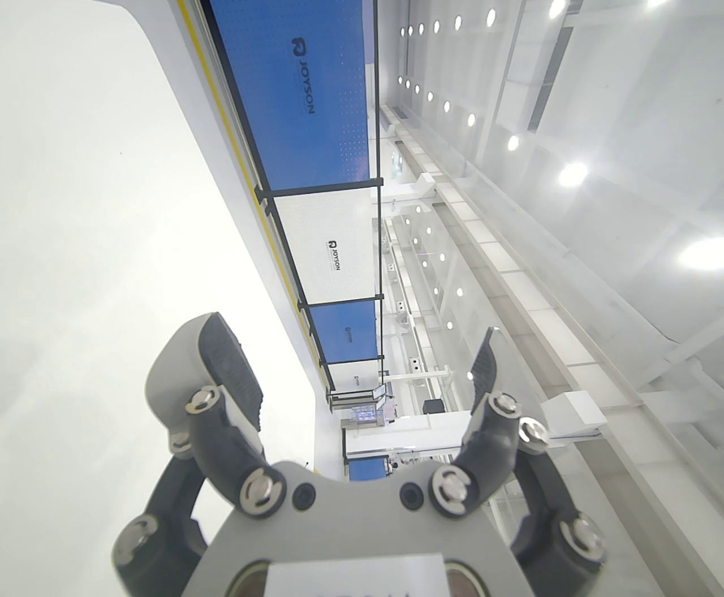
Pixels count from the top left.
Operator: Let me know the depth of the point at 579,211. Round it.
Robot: 3.6 meters
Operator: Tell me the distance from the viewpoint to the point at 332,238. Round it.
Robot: 2.4 meters
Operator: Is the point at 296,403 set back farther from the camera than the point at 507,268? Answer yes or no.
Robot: No
